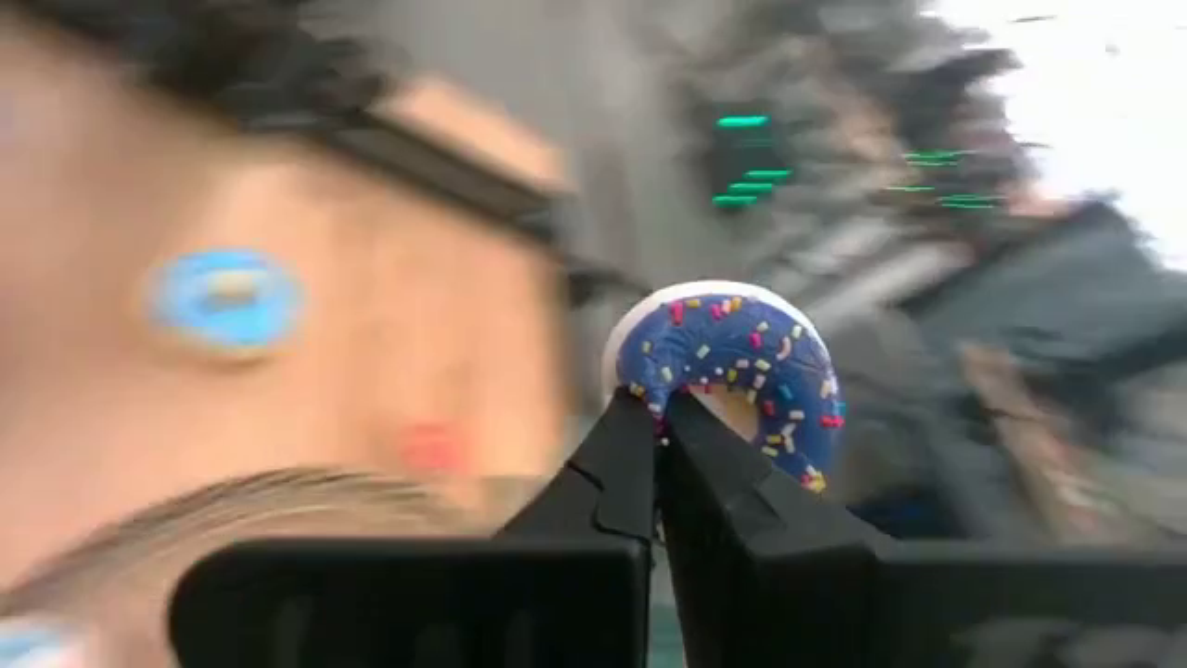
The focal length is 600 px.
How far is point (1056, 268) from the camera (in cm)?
238.5
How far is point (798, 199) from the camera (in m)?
2.891
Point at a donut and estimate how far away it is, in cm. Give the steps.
Location: (714, 333)
Edge pixels: (627, 315), (842, 414)
Span in pixels = √((842 - 627)² + (414 - 315)²) = 237 px
Real span ≈ 4.5 cm
Distance = focal length × real span / span in pixels = 600 × 4.5 / 237 = 11.4 cm
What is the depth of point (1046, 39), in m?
2.493
